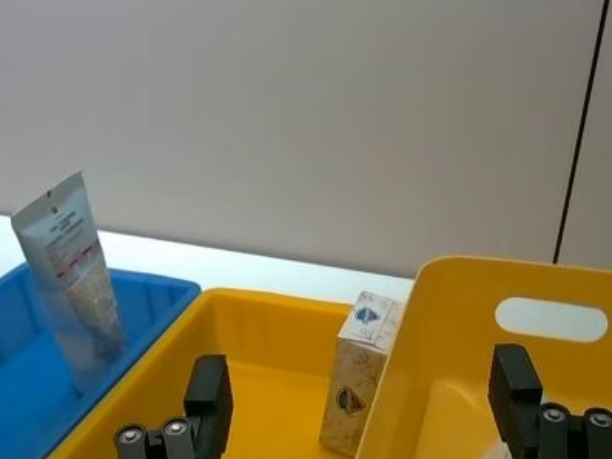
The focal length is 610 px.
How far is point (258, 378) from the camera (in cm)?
50.7
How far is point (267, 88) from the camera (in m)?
0.605
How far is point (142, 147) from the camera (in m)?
0.687
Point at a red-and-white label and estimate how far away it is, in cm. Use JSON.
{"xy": [71, 259], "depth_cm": 41.6}
